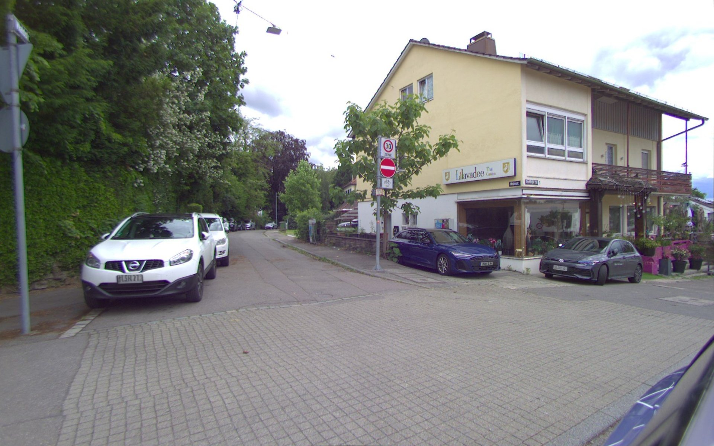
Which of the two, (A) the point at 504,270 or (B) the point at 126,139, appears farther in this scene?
(A) the point at 504,270

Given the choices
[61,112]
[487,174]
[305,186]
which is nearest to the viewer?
[61,112]

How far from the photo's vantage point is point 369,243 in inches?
591

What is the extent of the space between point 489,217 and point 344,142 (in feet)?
30.5

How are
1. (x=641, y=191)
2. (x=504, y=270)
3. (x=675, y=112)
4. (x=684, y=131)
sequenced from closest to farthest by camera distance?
(x=504, y=270) → (x=641, y=191) → (x=675, y=112) → (x=684, y=131)

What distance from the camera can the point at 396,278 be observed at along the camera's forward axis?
9647 mm

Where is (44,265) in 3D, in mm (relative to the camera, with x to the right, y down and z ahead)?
(-6327, 935, 7589)

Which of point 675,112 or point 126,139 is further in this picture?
point 675,112

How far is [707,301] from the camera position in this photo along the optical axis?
8866 mm

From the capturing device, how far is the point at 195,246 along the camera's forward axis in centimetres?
664

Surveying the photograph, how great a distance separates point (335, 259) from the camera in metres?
13.4

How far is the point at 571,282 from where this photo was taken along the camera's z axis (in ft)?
36.1

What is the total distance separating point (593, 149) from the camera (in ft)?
58.3

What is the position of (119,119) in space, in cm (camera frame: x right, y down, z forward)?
(-585, -241, 927)

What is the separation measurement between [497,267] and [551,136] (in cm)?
603

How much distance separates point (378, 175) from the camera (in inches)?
447

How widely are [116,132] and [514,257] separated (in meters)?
12.8

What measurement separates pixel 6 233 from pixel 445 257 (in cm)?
1057

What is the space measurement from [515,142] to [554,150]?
6.95 feet

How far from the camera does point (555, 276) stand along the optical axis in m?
12.4

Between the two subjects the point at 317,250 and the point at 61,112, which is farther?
the point at 317,250

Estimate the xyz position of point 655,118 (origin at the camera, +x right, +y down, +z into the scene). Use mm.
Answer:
(17185, -5463, 20906)

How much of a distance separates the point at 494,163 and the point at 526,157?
3.64 feet
